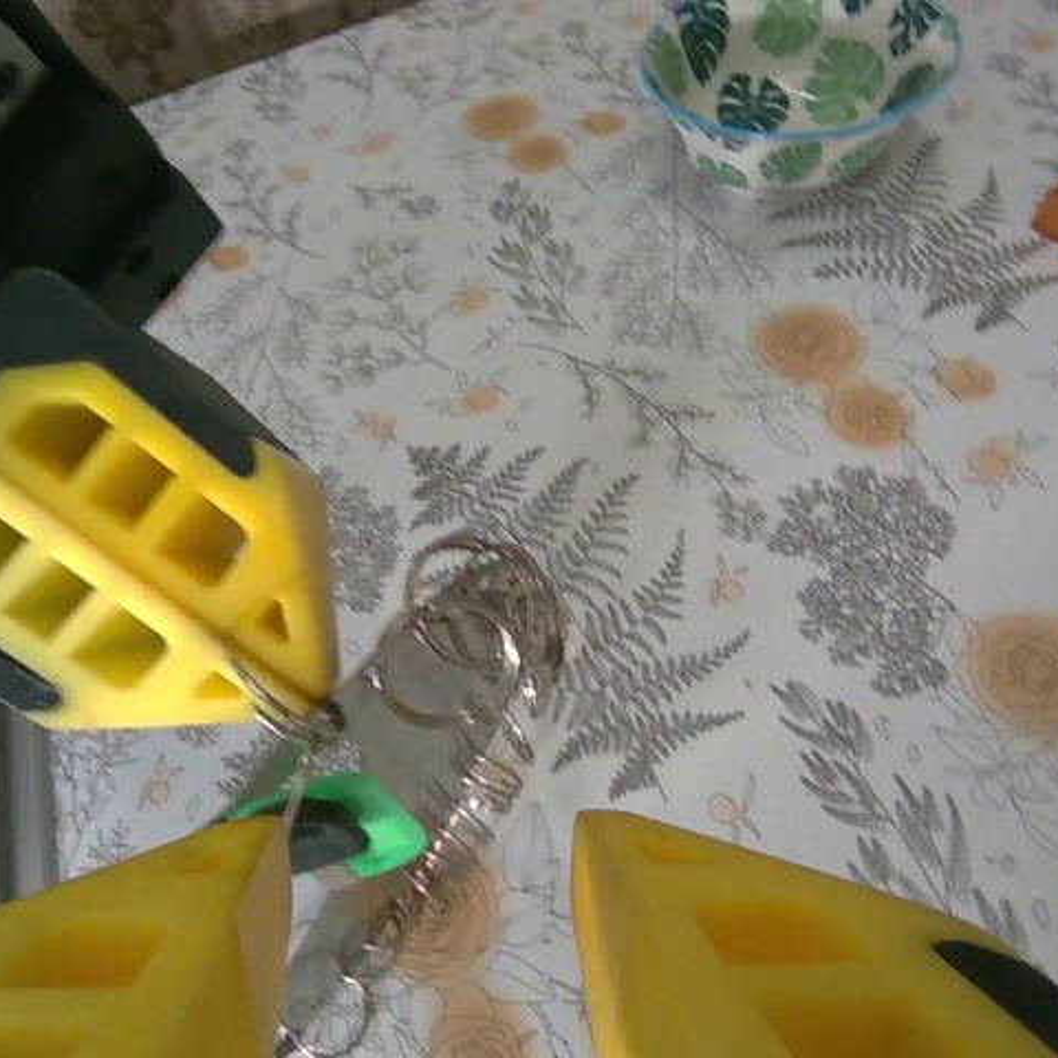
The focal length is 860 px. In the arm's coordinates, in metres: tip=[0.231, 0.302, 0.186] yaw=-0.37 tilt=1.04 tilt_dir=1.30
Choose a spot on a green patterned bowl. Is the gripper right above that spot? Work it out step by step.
Green patterned bowl: at (790, 93)
Spot straight below the gripper: (531, 1007)
Offset right in the picture ≈ 0.154 m
Offset up in the picture ≈ 0.369 m
Picture right, in the arm's axes = (cos(yaw), sin(yaw)) = (cos(-0.37), sin(-0.37)) = (0.932, -0.362)
Picture up, in the arm's axes = (-sin(yaw), cos(yaw)) = (0.362, 0.932)
Move = offset right * picture right + offset up * picture up = 0.154 * (0.932, -0.362) + 0.369 * (0.362, 0.932) = (0.277, 0.288) m
Goal = tip + move = (0.231, 0.302) + (0.277, 0.288) = (0.508, 0.590) m
Length of the move = sqrt(0.277^2 + 0.288^2) = 0.400 m
Lined up (within 0.02 m)? 0.400 >= 0.02, so no
